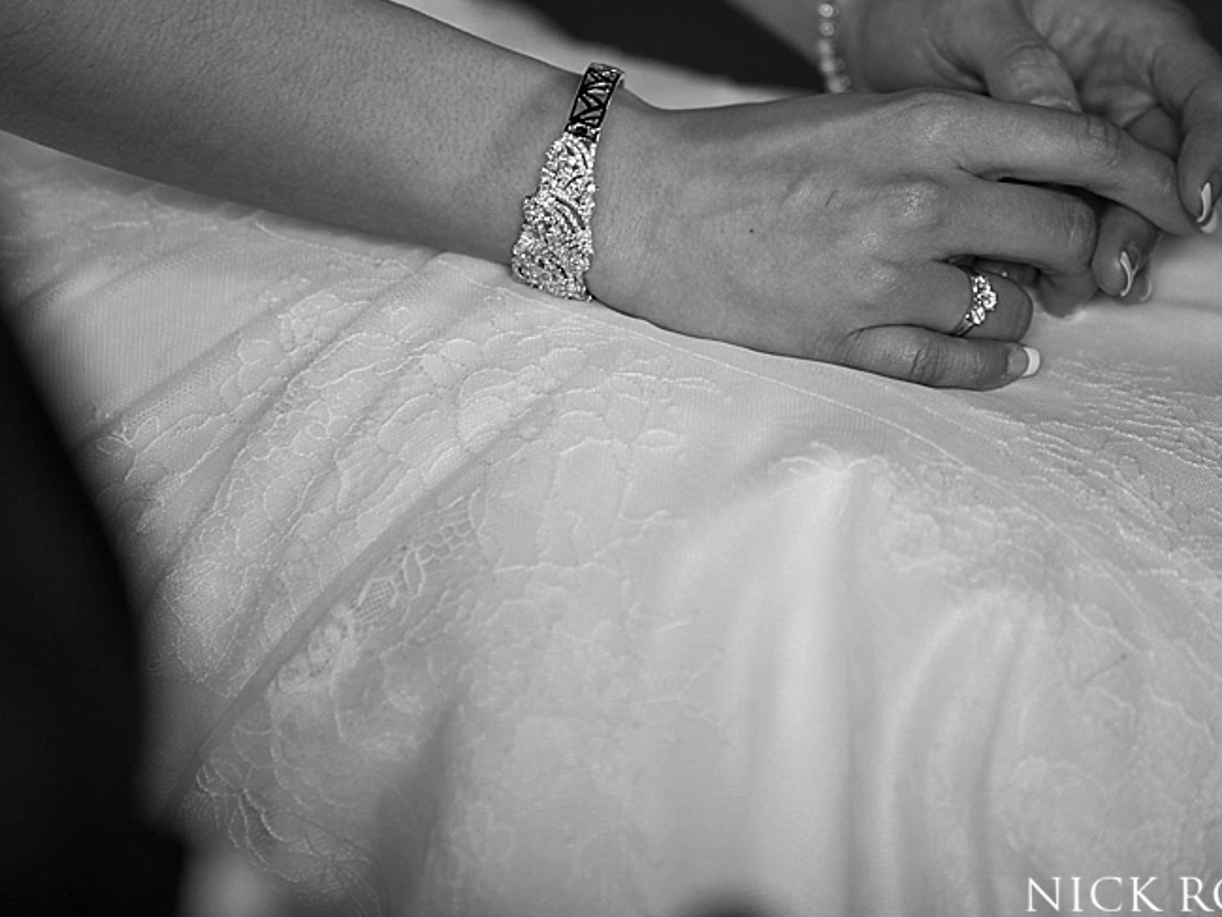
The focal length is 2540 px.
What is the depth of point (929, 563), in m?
0.605
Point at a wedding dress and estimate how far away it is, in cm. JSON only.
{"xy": [678, 499], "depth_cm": 62.1}
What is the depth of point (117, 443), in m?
0.664
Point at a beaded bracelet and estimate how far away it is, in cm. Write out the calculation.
Position in the image: (565, 198)
Opposite edges: (545, 290), (597, 64)
Apparent size = √((597 - 545)² + (290 - 64)²) = 232 px
True size ≈ 6.3 cm
Depth = focal length × true size / apparent size = 2540 × 6.3 / 232 = 69.0 cm
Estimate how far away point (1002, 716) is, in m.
0.597
